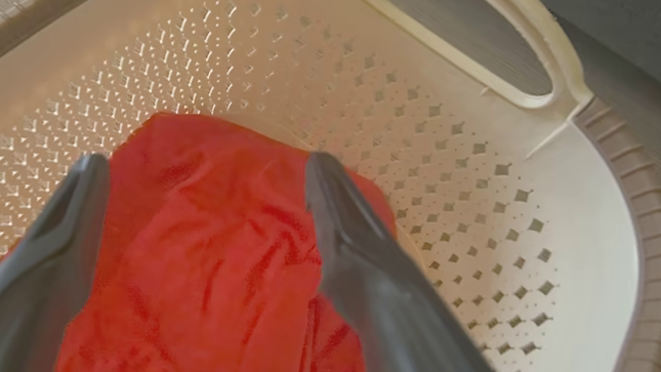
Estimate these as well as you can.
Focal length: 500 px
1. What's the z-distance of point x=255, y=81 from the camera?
around 26.5 centimeters
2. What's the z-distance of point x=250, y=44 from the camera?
around 24.1 centimeters
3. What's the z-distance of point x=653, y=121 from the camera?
around 42.4 centimeters
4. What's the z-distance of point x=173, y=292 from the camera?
around 25.4 centimeters
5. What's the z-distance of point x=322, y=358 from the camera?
around 25.7 centimeters
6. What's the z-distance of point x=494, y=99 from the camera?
around 20.5 centimeters
